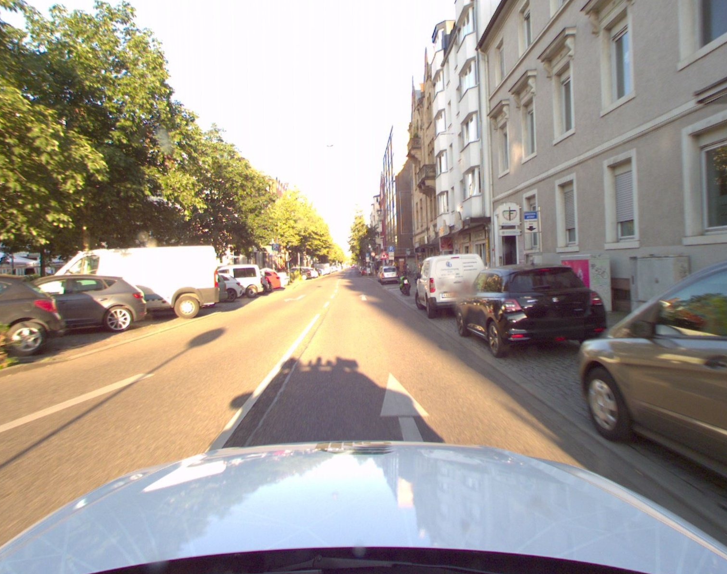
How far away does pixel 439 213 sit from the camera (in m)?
34.6

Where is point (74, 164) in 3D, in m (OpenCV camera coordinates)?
(-6.59, -2.74, 10.18)

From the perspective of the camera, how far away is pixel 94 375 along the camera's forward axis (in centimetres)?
677

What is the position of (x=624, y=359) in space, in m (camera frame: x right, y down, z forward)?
(2.08, 0.57, 3.85)

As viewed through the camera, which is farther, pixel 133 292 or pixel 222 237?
pixel 222 237

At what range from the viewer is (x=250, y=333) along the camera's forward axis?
11.3 m

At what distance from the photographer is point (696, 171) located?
30.5 feet

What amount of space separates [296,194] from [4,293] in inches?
2432

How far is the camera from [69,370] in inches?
280

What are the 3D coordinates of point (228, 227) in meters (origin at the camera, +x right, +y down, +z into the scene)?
(-9.25, -4.03, 30.99)

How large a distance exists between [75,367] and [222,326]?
5392 mm

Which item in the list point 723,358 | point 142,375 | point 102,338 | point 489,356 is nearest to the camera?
point 723,358

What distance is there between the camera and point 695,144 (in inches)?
366

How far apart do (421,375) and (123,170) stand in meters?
13.1

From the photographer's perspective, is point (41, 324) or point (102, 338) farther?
point (102, 338)

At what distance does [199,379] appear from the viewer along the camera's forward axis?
21.3ft

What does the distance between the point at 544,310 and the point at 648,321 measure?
325cm

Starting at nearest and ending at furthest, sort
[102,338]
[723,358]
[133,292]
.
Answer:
1. [723,358]
2. [102,338]
3. [133,292]

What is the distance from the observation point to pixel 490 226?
2285cm

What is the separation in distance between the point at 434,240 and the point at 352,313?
869 inches

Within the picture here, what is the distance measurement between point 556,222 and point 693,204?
20.1 feet

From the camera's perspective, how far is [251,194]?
32846mm

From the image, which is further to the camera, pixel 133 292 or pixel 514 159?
pixel 514 159
